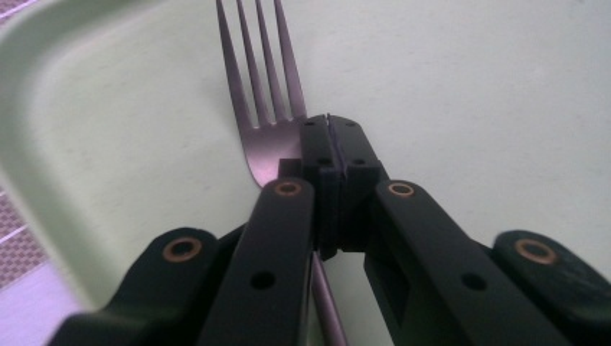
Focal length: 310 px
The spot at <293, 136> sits 4.0 inches from the camera.
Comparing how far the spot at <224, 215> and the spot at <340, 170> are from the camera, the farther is the spot at <224, 215>.
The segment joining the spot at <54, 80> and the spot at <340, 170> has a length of 3.7 inches.
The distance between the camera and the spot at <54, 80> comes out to 3.9 inches.
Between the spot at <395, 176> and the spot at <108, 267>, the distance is 3.8 inches.
